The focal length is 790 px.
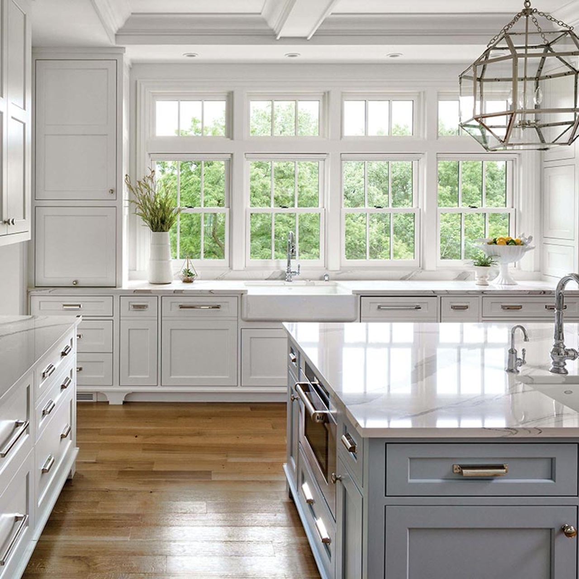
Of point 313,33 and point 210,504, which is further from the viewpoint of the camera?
point 313,33

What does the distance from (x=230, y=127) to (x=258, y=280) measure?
1231 millimetres

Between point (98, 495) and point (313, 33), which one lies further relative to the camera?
point (313, 33)

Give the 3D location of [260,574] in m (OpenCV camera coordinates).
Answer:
(-0.11, 1.08, 2.98)

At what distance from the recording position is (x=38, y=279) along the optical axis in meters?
5.70

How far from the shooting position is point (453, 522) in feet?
6.59

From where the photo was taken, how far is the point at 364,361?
9.55ft

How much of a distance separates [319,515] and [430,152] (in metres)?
4.02

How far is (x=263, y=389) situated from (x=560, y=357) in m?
3.20

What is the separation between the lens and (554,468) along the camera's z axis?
6.59ft

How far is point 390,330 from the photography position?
372cm

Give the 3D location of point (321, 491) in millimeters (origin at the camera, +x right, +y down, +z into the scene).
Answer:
(116, 722, 2816)

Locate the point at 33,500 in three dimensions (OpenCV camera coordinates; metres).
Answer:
(-0.99, 0.81, 3.03)

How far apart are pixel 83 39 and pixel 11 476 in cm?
356

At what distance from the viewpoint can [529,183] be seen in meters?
6.32

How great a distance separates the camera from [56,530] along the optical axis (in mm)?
3361

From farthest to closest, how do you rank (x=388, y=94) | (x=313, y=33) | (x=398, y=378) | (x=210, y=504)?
(x=388, y=94), (x=313, y=33), (x=210, y=504), (x=398, y=378)

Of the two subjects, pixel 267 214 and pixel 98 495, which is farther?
pixel 267 214

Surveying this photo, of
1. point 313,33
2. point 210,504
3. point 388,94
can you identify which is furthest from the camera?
point 388,94

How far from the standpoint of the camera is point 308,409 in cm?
281

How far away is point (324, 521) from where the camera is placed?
9.14ft

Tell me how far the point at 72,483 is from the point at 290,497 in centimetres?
111

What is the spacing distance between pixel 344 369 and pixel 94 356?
3292 millimetres
